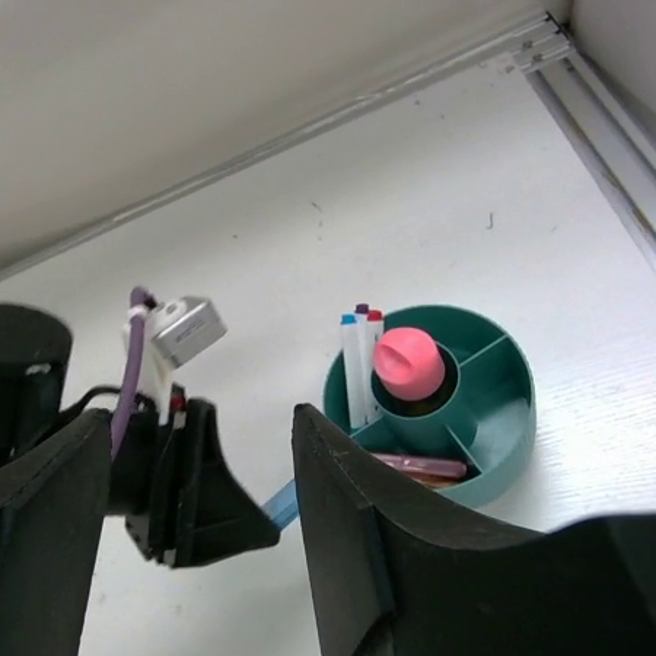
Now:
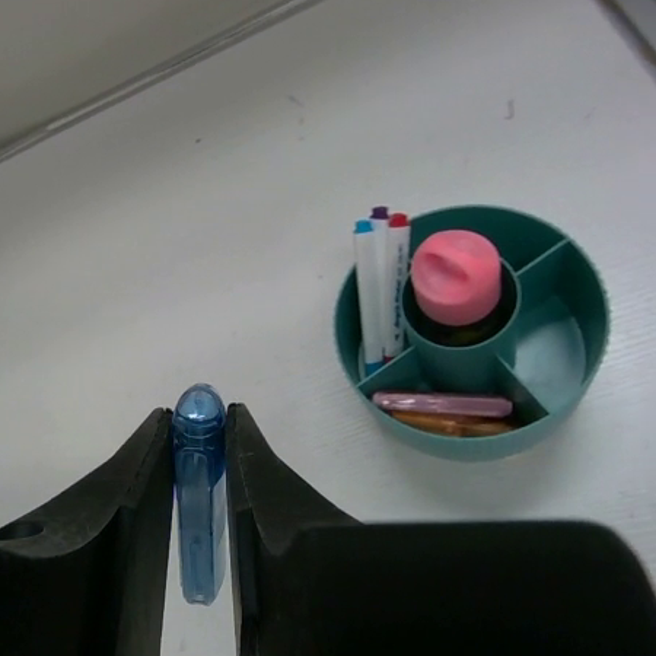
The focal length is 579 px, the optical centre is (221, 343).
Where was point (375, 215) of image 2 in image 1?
[358, 310]
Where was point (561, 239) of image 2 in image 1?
[501, 335]
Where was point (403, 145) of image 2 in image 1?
[402, 247]
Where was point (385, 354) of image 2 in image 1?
[367, 422]
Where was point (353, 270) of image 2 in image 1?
[340, 354]
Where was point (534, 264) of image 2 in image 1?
[480, 354]
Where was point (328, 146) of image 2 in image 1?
[341, 245]
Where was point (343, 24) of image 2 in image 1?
[359, 143]
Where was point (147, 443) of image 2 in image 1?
on the gripper
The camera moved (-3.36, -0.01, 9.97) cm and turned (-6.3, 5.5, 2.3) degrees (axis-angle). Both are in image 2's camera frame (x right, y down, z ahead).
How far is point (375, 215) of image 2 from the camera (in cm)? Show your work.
In image 1: (358, 310)
Lens distortion: small
With the camera's turn undone = (358, 310) rotated by (6.3, -5.5, -2.3) degrees = (299, 242)
Parallax in x = 299 - 375 = -76 px
Pixels from centre = 299 - 221 = 78 px
Depth = (focal length × move right - pixels from centre × move ahead) / parallax = (579 × (-3.36) - 78 × 9.97) / (-76) = (-1945.44 - 777.66) / (-76) = -2723.1 / (-76) = 35.8 cm
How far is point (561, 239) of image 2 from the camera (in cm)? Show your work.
In image 1: (501, 335)
Lens distortion: small
With the camera's turn undone = (501, 335) rotated by (6.3, -5.5, -2.3) degrees = (435, 263)
Parallax in x = 435 - 561 = -126 px
Pixels from centre = 435 - 221 = 214 px
Depth = (focal length × move right - pixels from centre × move ahead) / parallax = (579 × (-3.36) - 214 × 9.97) / (-126) = (-1945.44 - 2133.58) / (-126) = -4079.02 / (-126) = 32.4 cm
